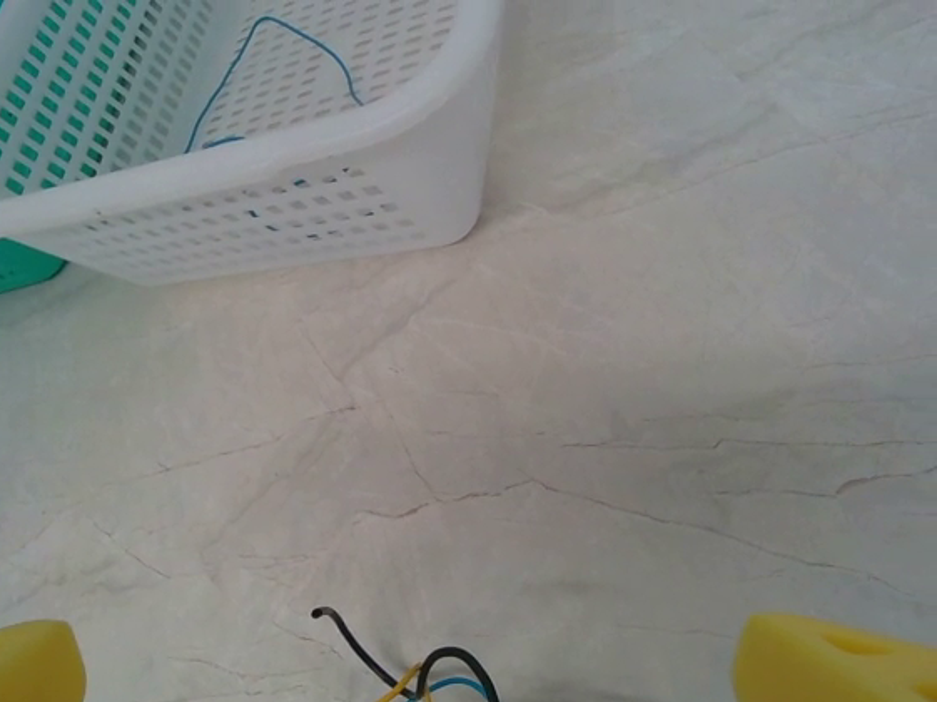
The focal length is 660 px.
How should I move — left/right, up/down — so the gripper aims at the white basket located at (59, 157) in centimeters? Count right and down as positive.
[-17.3, -3.8]

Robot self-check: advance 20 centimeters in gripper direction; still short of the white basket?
yes

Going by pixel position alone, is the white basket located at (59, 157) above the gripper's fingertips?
yes

